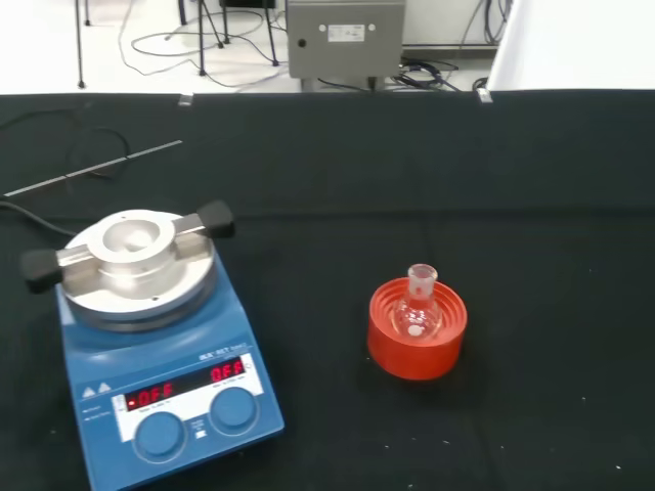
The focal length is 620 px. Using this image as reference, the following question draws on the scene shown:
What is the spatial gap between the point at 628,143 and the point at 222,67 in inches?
82.75

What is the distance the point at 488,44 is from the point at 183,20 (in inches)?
56.49

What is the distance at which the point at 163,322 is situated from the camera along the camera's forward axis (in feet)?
1.861

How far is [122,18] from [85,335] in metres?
2.872

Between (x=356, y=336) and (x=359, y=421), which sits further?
(x=356, y=336)

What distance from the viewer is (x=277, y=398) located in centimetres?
58.9

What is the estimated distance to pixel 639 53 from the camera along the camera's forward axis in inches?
55.54

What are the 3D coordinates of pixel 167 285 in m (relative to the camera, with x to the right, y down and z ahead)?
(-0.148, 0.036, 0.568)

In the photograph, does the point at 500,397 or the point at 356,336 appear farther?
the point at 356,336

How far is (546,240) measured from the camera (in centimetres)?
77.5

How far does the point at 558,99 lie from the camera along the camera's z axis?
3.464ft

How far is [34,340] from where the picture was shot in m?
0.634

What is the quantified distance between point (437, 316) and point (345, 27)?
197.1 cm

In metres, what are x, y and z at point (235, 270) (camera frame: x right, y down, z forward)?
(-0.109, 0.028, 0.720)

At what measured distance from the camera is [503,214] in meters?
0.813

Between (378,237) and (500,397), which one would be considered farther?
(378,237)

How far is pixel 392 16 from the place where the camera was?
2.358 m

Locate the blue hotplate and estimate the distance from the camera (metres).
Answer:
[155, 353], 0.555 metres
